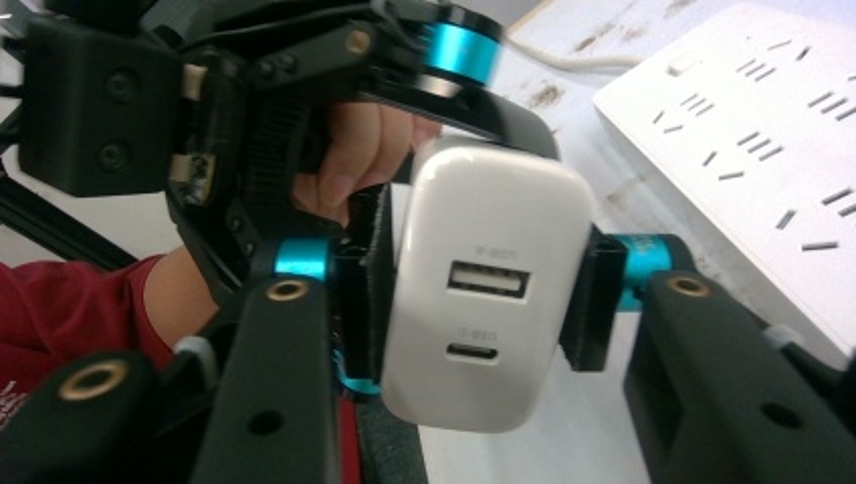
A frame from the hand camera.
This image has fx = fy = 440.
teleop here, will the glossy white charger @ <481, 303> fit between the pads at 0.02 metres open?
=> no
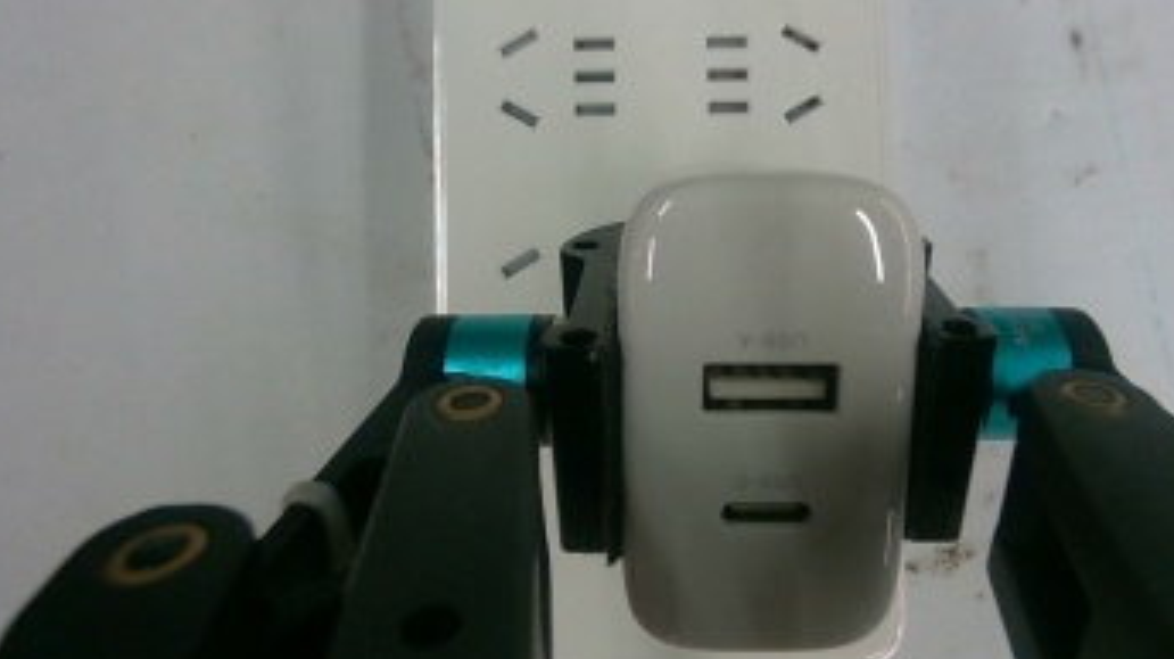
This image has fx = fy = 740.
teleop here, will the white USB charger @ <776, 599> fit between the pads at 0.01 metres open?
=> no
